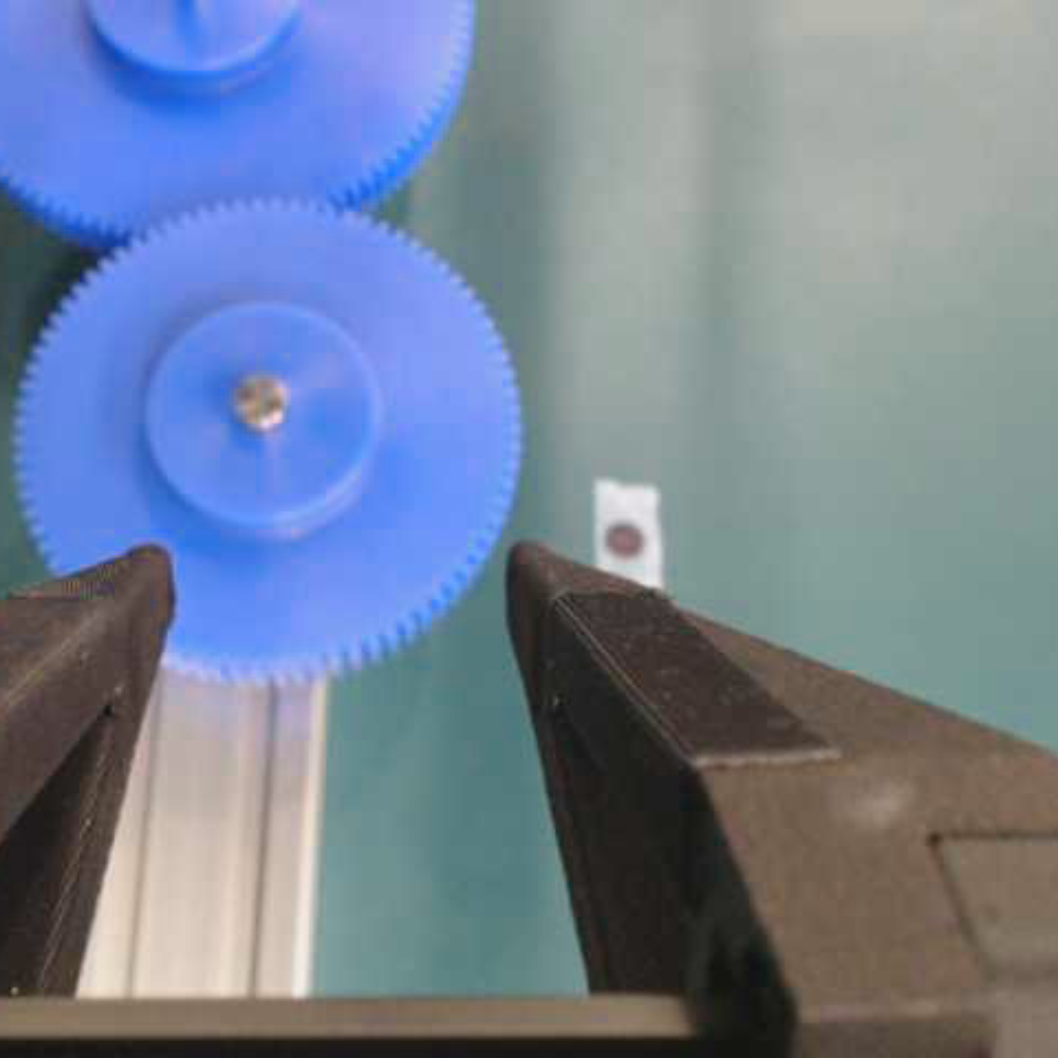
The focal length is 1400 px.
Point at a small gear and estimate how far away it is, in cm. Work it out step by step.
Pixel: (272, 395)
Edges: (83, 282), (463, 590)
Apparent size = sqrt((463 - 83)**2 + (590 - 282)**2) = 489 px
True size ~ 12.1 cm
Distance from the camera = focal length * true size / apparent size = 1400 * 12.1 / 489 = 34.6 cm
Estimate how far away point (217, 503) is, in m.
0.317
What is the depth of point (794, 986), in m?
0.087
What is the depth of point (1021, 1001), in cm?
8.0
